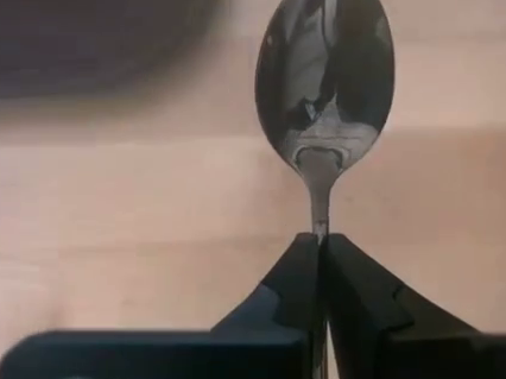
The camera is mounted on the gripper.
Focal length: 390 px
The distance between the lens and the spoon seen at (322,62) is 10.5 centimetres.
The lateral offset of the spoon seen at (322,62) from the gripper fingertips is 0.1 centimetres left.
